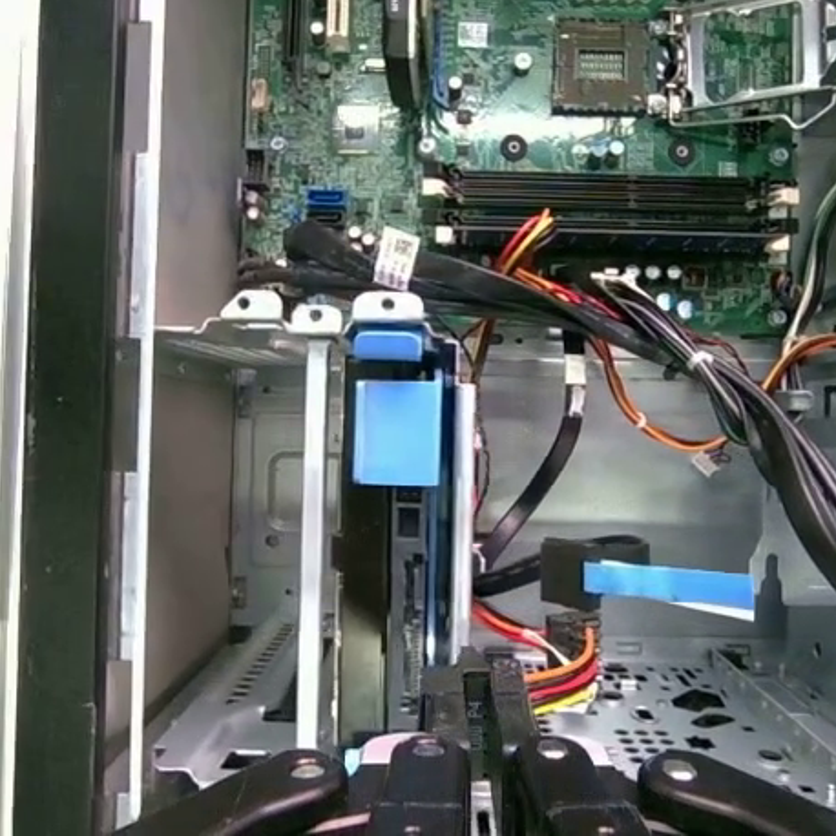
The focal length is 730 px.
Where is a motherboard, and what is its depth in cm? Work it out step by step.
Pixel: (442, 101)
Endpoints: (247, 147), (793, 147)
Size in the image = 793 - 247 = 546 px
Physical size: about 24.4 cm
Depth = focal length * physical size / size in the image = 730 * 24.4 / 546 = 32.6 cm
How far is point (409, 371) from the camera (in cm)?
18.6
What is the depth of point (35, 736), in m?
0.16
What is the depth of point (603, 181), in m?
0.32
